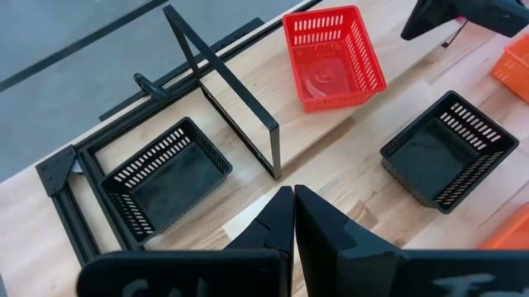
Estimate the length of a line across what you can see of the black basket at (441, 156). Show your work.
Real size ~ 15.7 cm
Opposite edges: (407, 188), (483, 114)
Size in the image = sqrt((483 - 407)**2 + (188 - 114)**2) = 106 px
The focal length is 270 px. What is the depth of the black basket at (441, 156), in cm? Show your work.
Distance = focal length * real size / size in the image = 270 * 15.7 / 106 = 40.0 cm
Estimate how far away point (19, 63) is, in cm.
162.1
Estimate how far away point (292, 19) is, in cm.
39.4
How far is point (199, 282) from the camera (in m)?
0.036
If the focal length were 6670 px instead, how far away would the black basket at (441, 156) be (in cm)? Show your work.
Distance = focal length * real size / size in the image = 6670 * 15.7 / 106 = 987.9 cm
